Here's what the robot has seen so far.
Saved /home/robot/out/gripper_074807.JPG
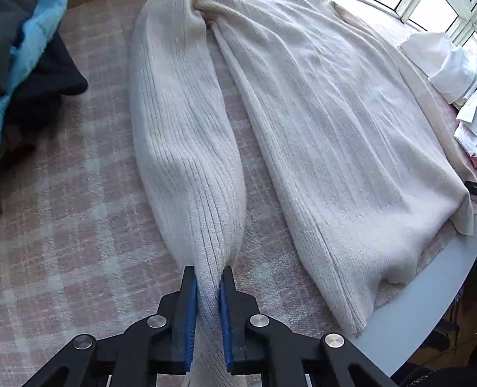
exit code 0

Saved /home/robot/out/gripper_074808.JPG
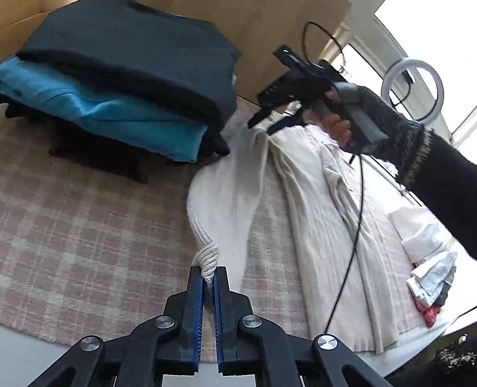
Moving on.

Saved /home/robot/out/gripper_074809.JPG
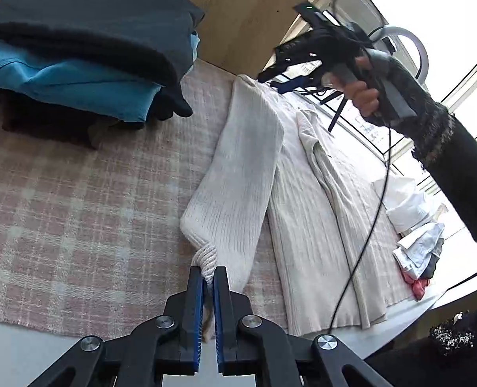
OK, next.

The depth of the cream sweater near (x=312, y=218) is 37.2 cm.
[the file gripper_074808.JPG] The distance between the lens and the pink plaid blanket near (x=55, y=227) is 16.3 cm.
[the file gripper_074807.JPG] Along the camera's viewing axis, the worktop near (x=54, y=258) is 14.0 cm out.
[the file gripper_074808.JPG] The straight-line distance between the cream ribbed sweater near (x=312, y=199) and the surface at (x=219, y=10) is 41.9 cm.
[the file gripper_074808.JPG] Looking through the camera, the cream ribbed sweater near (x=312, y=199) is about 41.6 cm away.
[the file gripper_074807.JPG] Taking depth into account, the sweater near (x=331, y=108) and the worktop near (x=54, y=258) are 27.9 cm apart.
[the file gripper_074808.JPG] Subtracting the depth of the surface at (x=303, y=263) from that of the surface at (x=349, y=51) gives 31.6 cm.
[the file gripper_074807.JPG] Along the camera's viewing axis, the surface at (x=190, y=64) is 19.2 cm out.
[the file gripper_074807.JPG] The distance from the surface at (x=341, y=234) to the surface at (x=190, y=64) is 18.6 cm.
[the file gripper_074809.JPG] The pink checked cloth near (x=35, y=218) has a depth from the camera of 15.2 cm.
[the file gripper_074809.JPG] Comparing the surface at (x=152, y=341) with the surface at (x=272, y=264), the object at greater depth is the surface at (x=272, y=264).
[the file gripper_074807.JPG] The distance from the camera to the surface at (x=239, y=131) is 20.0 cm.
